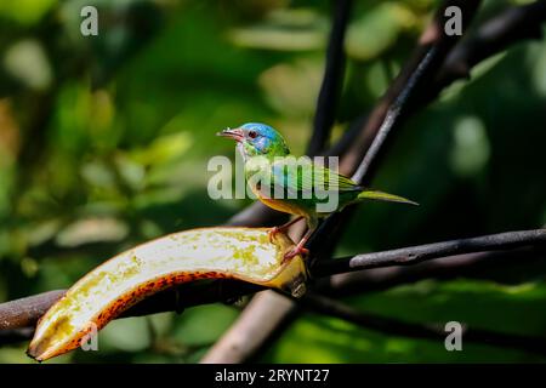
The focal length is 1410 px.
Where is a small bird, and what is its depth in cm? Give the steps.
Location: (295, 181)
Edge pixels: (217, 135), (414, 203)
Apparent span = sqrt((414 - 217)**2 + (203 - 135)**2) = 208 px
Actual span ~ 12.0 cm
Distance from the camera = focal length * actual span / apparent span = 1410 * 12.0 / 208 = 81.3 cm
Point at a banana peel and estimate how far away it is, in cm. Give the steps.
Location: (165, 274)
Edge pixels: (39, 320), (291, 240)
Apparent span = sqrt((291 - 39)**2 + (320 - 240)**2) = 264 px
Actual span ~ 14.9 cm
Distance from the camera = focal length * actual span / apparent span = 1410 * 14.9 / 264 = 79.6 cm
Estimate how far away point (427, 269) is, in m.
1.082
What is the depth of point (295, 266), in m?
0.793
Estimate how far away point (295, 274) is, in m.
0.789
